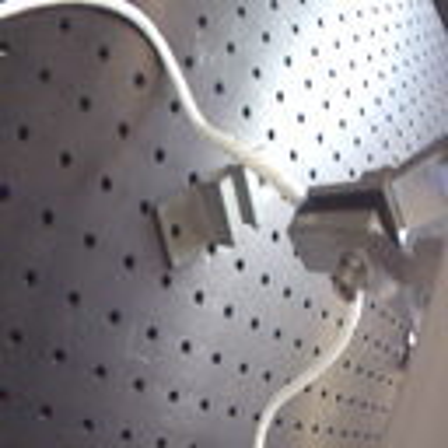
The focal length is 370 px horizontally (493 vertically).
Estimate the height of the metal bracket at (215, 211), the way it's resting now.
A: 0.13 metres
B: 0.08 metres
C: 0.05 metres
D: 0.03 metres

D

